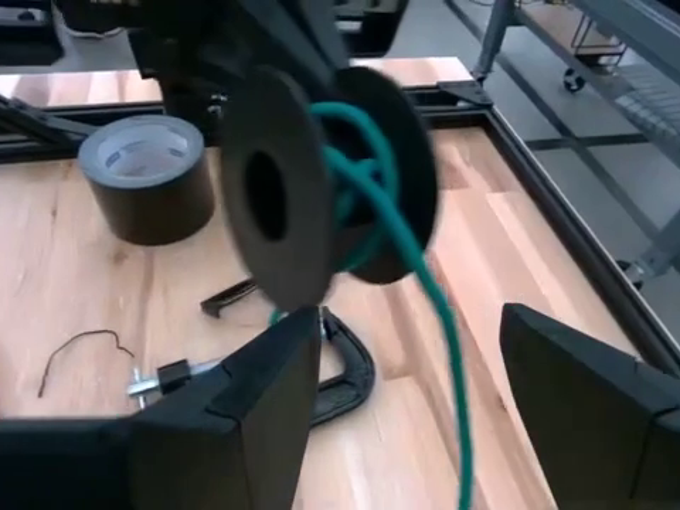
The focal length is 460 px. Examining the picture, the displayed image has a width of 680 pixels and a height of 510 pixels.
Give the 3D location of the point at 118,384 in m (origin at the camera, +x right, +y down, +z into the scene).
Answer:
(-0.166, 0.097, 0.353)

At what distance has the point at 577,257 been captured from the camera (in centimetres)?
45.3

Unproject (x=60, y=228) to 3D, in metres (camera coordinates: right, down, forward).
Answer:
(-0.267, -0.025, 0.451)

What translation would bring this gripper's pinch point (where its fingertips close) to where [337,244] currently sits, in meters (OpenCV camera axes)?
(-0.017, -0.020, 0.004)

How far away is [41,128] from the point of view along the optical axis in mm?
487

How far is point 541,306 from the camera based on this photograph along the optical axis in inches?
16.34

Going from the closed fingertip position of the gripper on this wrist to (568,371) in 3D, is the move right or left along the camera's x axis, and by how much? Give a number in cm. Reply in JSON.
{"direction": "right", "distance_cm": 2.1}

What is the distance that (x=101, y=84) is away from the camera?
61.6 cm

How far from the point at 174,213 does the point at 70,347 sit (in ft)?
0.45

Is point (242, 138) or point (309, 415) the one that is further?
point (242, 138)

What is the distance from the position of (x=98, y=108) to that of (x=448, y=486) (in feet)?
1.79

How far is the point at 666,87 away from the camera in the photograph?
1.32 metres

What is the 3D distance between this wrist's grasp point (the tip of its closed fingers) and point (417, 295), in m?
0.32

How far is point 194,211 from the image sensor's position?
0.44m

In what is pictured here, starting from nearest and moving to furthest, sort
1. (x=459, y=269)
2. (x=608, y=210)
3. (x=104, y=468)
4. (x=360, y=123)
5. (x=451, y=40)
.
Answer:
(x=104, y=468), (x=360, y=123), (x=459, y=269), (x=608, y=210), (x=451, y=40)

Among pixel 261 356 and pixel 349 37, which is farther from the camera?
pixel 349 37

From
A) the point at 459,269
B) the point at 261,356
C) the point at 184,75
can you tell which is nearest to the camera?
the point at 261,356

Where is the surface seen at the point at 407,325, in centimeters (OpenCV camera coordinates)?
(5.9, 6.1, 39.7)

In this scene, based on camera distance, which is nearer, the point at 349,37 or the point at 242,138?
the point at 242,138

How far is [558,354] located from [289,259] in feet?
0.24

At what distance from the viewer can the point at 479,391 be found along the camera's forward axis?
35.9 cm

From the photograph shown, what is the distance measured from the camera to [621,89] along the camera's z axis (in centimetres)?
133.0

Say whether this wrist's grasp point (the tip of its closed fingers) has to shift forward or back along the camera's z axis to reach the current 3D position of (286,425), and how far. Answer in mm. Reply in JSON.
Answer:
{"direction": "back", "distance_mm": 31}

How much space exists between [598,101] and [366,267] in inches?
102.11

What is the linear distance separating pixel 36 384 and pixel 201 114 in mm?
300

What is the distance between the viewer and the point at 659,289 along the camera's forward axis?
1442 millimetres

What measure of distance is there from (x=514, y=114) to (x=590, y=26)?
0.61m
